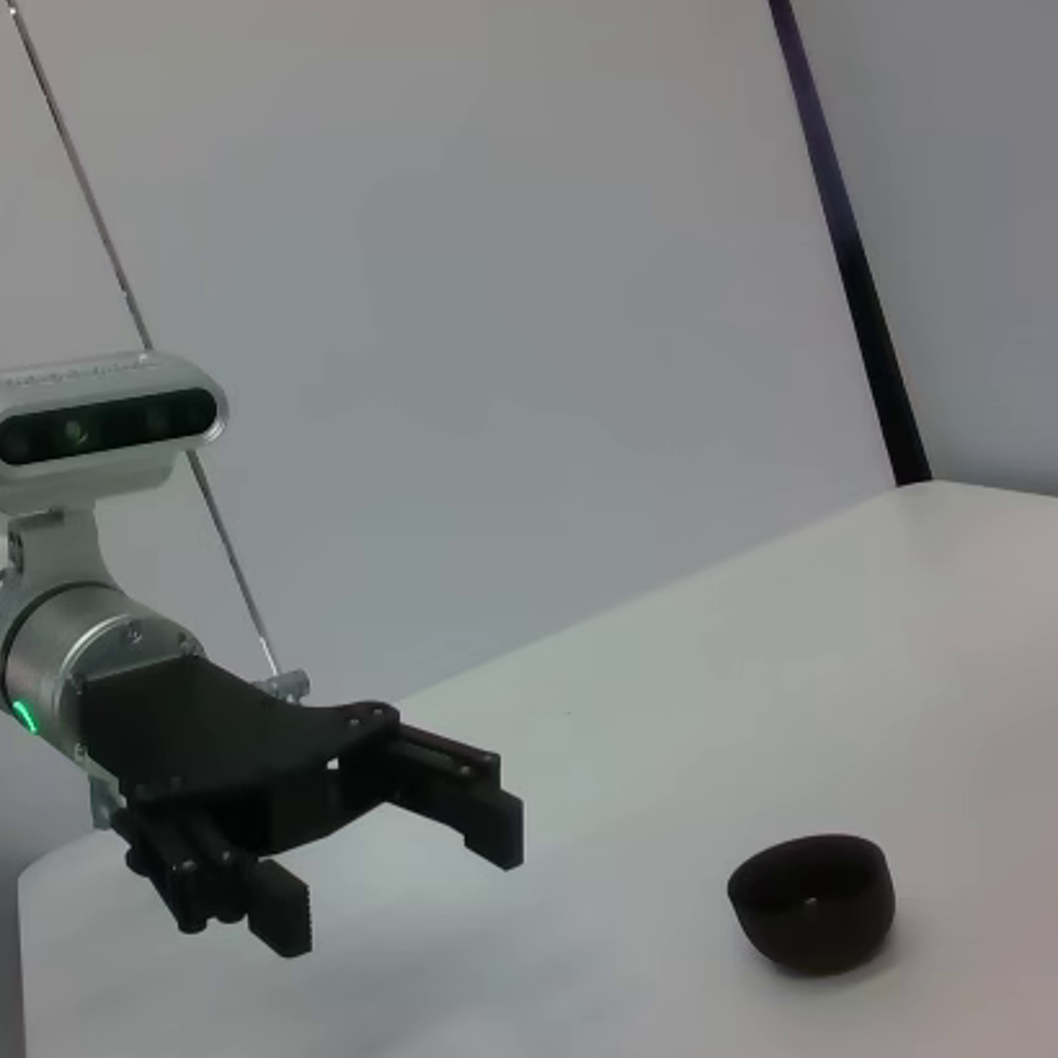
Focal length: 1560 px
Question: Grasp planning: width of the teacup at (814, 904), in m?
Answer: roughly 0.050 m

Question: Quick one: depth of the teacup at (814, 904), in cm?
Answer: roughly 51.4 cm

